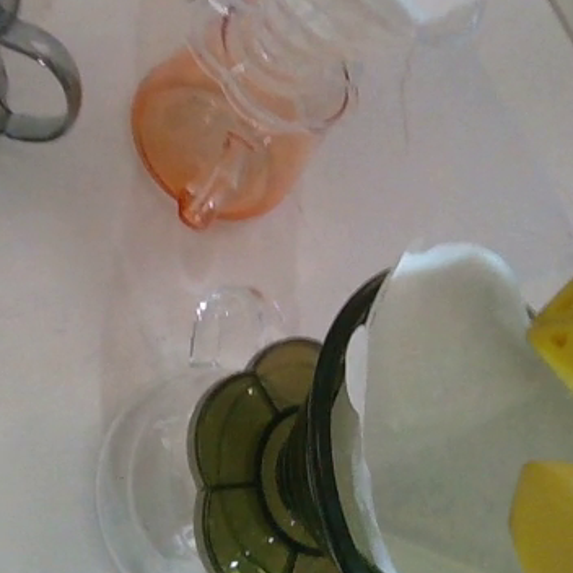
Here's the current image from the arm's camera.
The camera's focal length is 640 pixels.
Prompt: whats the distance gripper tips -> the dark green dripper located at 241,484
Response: 120 mm.

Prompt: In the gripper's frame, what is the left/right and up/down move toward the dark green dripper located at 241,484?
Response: 8 mm to the right, 84 mm down.

